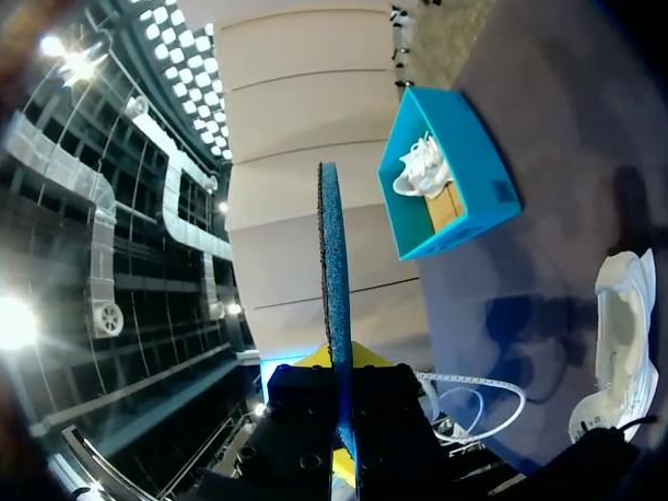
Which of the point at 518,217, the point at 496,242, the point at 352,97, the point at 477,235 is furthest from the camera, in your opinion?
the point at 352,97

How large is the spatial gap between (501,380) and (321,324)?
5.259ft

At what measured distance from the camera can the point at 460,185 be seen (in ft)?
1.011

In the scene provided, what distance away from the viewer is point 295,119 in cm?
195.1

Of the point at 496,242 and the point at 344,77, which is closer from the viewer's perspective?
the point at 496,242

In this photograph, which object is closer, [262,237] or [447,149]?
[447,149]

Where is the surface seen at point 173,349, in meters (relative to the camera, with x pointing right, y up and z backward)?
(-3.633, -2.157, -3.884)

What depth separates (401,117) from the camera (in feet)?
1.498

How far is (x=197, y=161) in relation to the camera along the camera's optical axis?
16.862 ft

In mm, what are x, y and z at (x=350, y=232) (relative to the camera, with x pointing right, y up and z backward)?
(129, 143, -1820)

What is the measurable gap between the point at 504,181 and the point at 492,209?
0.079 meters

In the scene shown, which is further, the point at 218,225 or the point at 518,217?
the point at 218,225

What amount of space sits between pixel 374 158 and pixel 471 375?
194.9 centimetres

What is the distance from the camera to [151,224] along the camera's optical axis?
365.5 centimetres

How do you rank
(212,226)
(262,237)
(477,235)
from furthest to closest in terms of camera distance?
(212,226), (262,237), (477,235)

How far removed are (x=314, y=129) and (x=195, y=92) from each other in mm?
4567

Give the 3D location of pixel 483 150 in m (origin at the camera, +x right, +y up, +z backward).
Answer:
(0.272, 0.188, -0.330)

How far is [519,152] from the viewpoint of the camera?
27.8 cm

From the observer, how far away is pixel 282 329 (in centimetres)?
186.8

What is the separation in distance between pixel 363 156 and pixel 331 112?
566 millimetres

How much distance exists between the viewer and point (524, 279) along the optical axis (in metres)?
0.325

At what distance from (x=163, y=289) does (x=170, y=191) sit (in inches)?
82.83

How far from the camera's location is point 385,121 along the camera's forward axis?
2.063m
